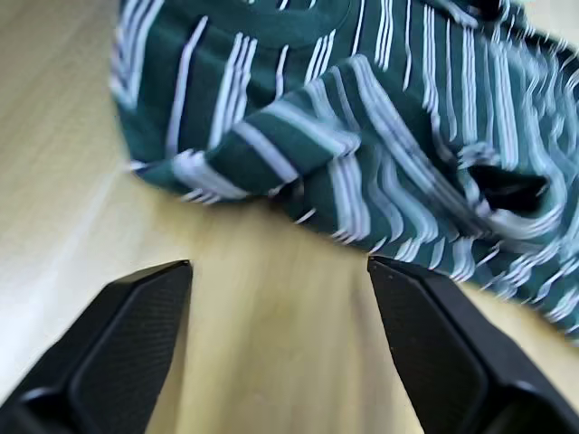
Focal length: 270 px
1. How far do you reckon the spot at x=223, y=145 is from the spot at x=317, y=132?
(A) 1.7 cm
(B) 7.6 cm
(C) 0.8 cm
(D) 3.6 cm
D
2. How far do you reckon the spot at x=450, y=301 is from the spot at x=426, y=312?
0.6 cm
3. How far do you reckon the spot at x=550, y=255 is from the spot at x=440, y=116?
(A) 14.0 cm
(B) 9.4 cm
B
